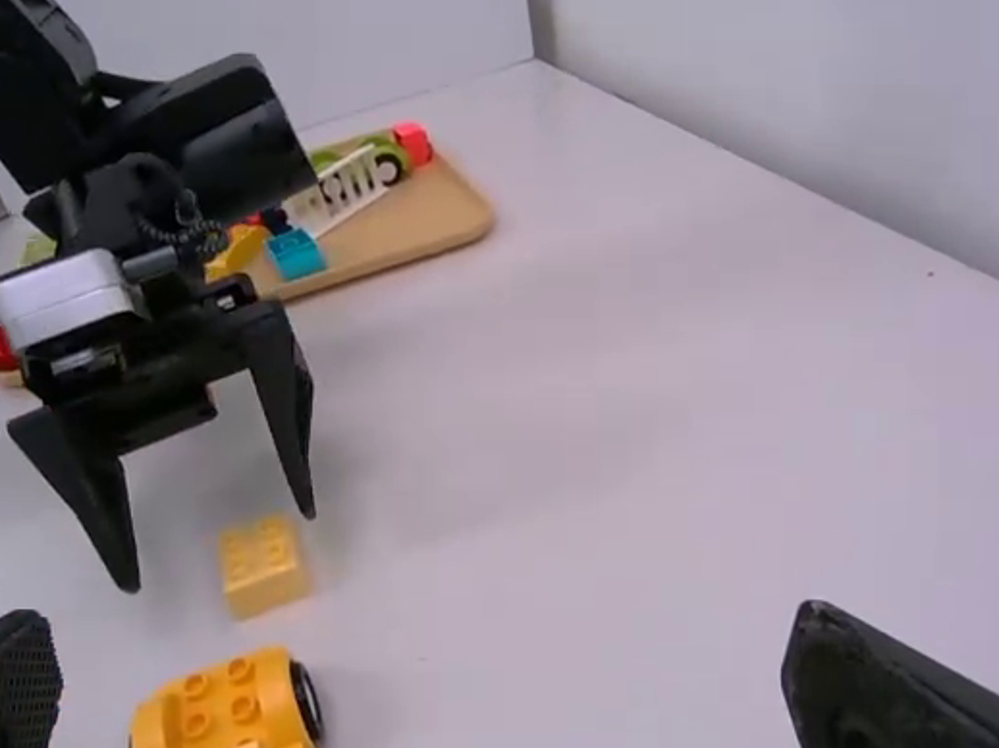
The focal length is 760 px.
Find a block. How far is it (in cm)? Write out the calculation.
Location: (259, 554)
Edges: (250, 524), (274, 605)
Apparent span = √((274 − 250)² + (605 − 524)²) = 84 px
Actual span ≈ 3.6 cm
Distance from the camera = focal length × actual span ÷ apparent span = 760 × 3.6 ÷ 84 = 32.6 cm
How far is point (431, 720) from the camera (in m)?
0.267
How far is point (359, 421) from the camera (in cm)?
41.1
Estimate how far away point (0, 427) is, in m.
0.481
